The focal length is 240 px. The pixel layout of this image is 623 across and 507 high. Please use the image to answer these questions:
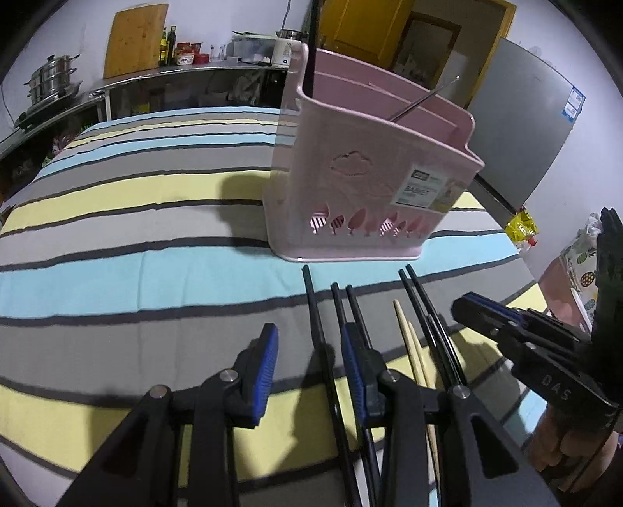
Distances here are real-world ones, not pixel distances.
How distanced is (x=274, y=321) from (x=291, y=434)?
66 mm

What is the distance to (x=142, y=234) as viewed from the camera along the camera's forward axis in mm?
149

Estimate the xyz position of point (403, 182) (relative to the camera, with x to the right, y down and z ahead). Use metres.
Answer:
(0.060, -0.054, 0.136)

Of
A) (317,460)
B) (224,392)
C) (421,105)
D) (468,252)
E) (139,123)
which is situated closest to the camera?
(224,392)

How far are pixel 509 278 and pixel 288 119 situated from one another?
31.7cm

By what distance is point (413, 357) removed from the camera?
5.69 inches

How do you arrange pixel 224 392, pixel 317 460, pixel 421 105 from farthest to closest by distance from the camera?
pixel 421 105 → pixel 317 460 → pixel 224 392

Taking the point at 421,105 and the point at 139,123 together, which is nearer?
the point at 421,105

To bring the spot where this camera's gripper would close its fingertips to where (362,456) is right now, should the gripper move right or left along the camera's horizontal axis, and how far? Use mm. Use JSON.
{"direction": "right", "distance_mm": 30}

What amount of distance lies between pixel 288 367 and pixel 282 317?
31 millimetres

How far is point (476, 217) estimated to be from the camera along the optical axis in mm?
299

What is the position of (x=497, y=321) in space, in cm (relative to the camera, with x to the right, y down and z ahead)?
(13.2, 3.7, 12.6)

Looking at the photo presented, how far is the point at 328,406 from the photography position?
0.380 feet

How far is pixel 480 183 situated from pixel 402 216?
110.3 cm

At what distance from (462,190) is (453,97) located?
2.965 meters

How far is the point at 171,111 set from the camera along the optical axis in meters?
0.342

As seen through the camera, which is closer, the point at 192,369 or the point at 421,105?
the point at 192,369

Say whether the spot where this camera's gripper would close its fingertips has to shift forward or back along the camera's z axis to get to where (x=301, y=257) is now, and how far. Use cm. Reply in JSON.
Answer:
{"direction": "forward", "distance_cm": 4.1}

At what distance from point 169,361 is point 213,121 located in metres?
0.356

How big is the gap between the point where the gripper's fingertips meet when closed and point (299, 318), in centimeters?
1.5

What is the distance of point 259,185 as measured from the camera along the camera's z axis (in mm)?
216

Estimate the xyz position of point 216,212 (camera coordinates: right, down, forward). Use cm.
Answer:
(-7.4, -4.5, 18.1)

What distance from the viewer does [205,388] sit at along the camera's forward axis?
6.9 cm

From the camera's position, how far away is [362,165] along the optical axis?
12.2 cm

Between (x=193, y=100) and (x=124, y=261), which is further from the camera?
(x=193, y=100)

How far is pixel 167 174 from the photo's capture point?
196mm

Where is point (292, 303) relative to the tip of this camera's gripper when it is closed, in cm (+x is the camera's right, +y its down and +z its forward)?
(-1.0, -1.3, 1.9)
